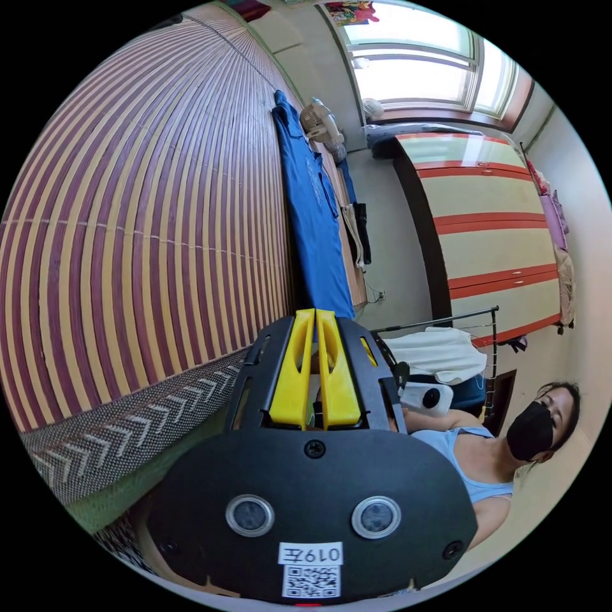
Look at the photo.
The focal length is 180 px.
Say how much deeper the point at column 415, row 211 sits than the point at column 445, row 195. Give it in m. -> approx. 0.65 metres
Kindly provide the distance between the point at column 445, row 195 and the point at column 415, row 211. Give it in m. -> approx. 0.66 metres
Which is the more distant of the point at column 148, row 336 and the point at column 192, row 340? -> the point at column 192, row 340
What is the true 3D distance from the point at column 192, row 340 to the point at column 388, row 313, in m? -> approx. 2.84 metres
How far is it from the point at column 148, row 336 over to the point at column 434, row 240, in m? -> approx. 2.61 metres
Which is more close to camera, the point at column 388, row 313 or the point at column 434, row 240? -> the point at column 434, row 240
What is the distance between the camera and the point at column 431, row 217, in m? -> approx. 1.71 metres
